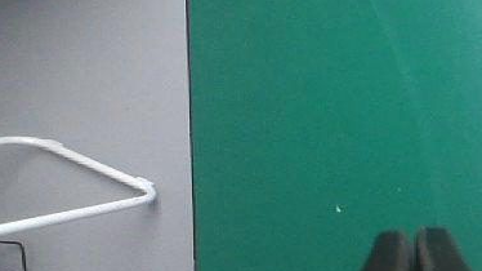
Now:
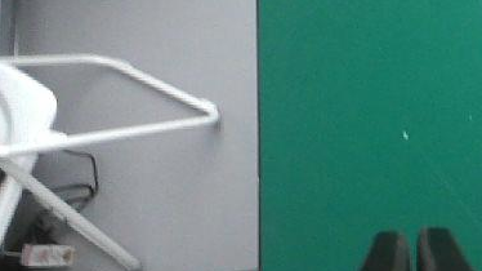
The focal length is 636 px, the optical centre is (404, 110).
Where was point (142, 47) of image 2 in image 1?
[74, 126]
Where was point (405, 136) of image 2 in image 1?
[338, 210]
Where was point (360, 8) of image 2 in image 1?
[287, 87]
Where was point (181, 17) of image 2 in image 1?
[115, 94]
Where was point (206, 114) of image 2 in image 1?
[143, 193]
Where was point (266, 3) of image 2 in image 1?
[195, 85]
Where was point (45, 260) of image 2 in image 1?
out of view
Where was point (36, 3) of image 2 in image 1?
out of view
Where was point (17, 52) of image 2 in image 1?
out of view
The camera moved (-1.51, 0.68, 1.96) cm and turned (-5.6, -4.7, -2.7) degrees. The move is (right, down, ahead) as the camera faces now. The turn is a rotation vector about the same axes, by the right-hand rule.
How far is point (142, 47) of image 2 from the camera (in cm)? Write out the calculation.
Match in image 1: (74, 126)
Lens distortion: small
Without the rotation = (74, 126) rotated by (5.6, 4.7, 2.7) degrees = (138, 50)
Parallax in x = 138 - 142 = -4 px, too small to triangulate
Depth by eye: about 165.0 cm
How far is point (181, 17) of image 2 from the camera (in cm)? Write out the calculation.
Match in image 1: (115, 94)
Lens distortion: small
Without the rotation = (115, 94) rotated by (5.6, 4.7, 2.7) degrees = (176, 21)
Parallax in x = 176 - 181 = -5 px, too small to triangulate
Depth by eye: about 161.9 cm
